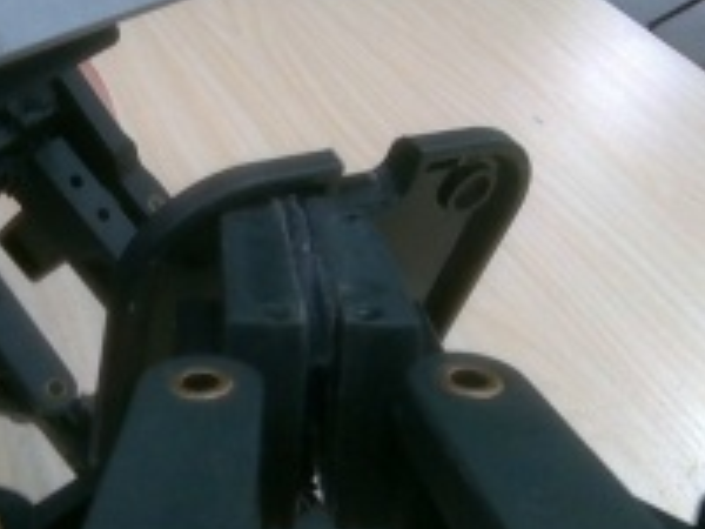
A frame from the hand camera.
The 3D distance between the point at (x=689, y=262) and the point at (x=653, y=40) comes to 10in.
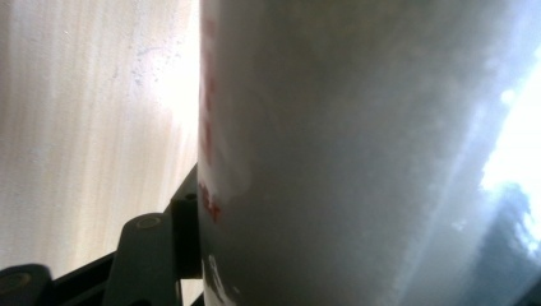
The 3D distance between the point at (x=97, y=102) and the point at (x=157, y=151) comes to 3in.
